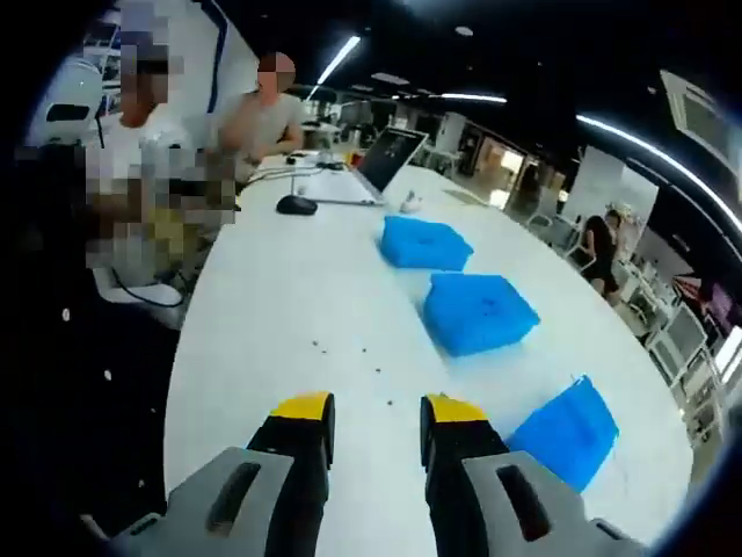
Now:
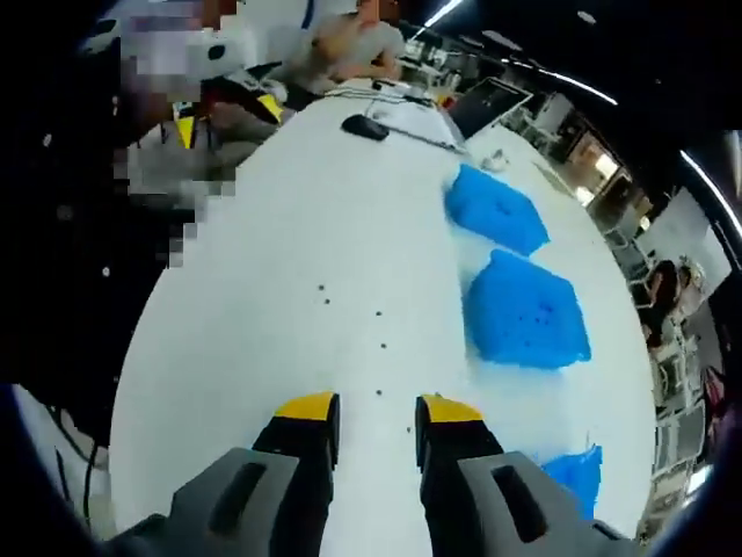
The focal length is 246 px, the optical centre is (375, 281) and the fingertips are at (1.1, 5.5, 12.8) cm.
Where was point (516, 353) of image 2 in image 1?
[478, 343]
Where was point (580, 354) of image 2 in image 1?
[530, 323]
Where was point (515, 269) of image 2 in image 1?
[454, 283]
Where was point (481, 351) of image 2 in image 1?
[450, 350]
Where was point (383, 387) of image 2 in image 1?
[391, 398]
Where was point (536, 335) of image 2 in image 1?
[489, 325]
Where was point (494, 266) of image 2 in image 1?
[436, 287]
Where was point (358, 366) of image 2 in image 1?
[363, 389]
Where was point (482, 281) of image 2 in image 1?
[431, 300]
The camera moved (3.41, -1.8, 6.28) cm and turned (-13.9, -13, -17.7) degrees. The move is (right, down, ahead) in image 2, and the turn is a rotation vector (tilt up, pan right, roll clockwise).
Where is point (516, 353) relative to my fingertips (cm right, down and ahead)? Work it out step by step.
Match in image 1: (478, 343)
Lens distortion: too large to triangulate
Estimated depth ≈ 20.8 cm
Right of the camera ≈ 14.0 cm
Down from the camera ≈ 7.1 cm
From the fingertips = (right, down, depth) - fingertips = (14.0, 7.1, 20.8) - (1.1, 5.5, 12.8) = (12.9, 1.6, 8.0) cm
Between the fingers? no
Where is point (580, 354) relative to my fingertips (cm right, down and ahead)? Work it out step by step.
Match in image 1: (530, 323)
Lens distortion: too large to triangulate
Estimated depth ≈ 21.1 cm
Right of the camera ≈ 24.8 cm
Down from the camera ≈ 8.9 cm
From the fingertips = (right, down, depth) - fingertips = (24.8, 8.9, 21.1) - (1.1, 5.5, 12.8) = (23.7, 3.4, 8.3) cm
Between the fingers? no
